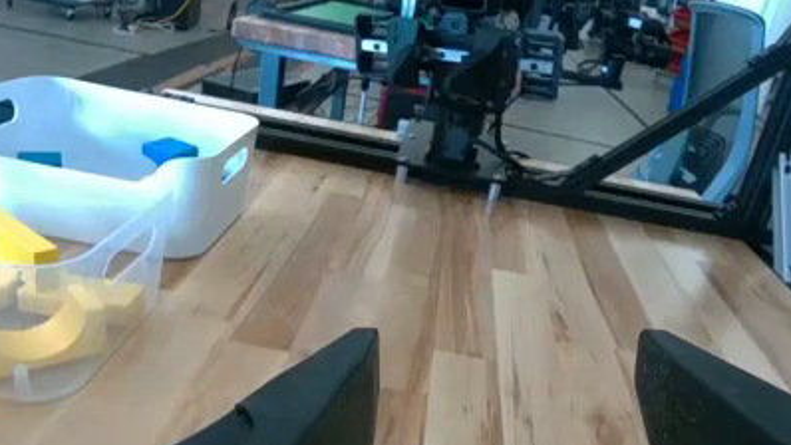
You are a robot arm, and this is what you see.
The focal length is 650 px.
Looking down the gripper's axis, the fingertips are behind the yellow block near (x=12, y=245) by 26 cm.
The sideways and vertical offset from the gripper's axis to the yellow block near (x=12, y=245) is 27 cm to the left and 7 cm down.
